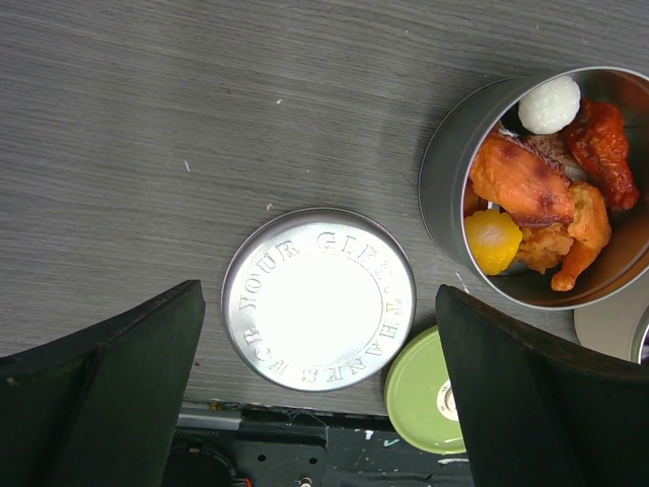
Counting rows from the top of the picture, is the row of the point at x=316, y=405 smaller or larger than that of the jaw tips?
The row number is larger for the point at x=316, y=405.
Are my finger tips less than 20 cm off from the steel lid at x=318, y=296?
Yes
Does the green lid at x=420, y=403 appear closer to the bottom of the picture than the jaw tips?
Yes.
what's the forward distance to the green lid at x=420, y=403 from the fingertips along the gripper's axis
Around 1.6 cm forward.
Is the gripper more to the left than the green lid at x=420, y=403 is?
Yes
